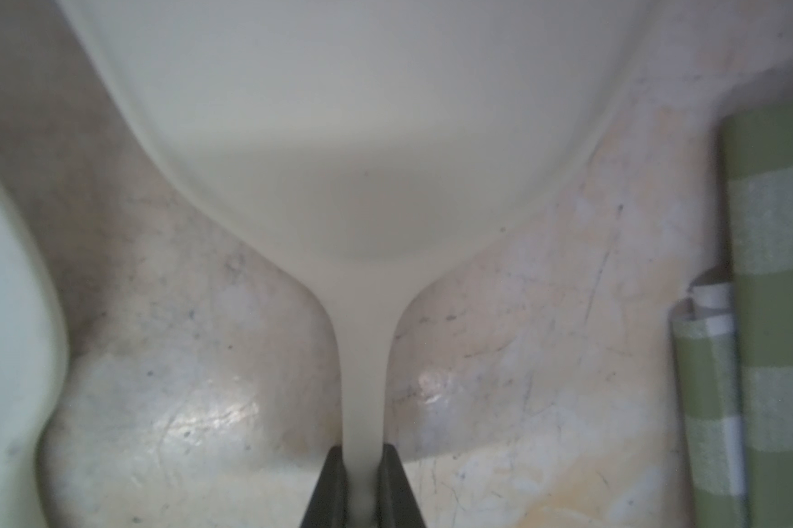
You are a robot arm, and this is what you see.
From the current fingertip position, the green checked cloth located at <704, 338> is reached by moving 10 cm right, 3 cm up and 1 cm forward.
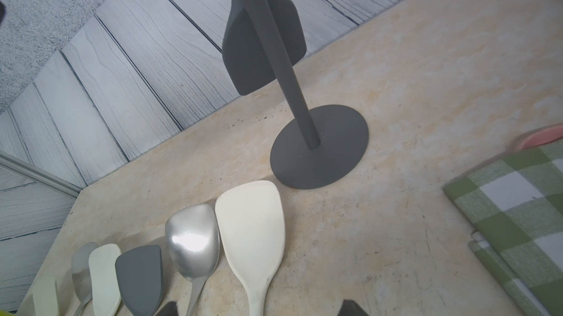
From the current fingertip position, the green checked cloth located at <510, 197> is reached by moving 19 cm right, 1 cm up and 8 cm forward.
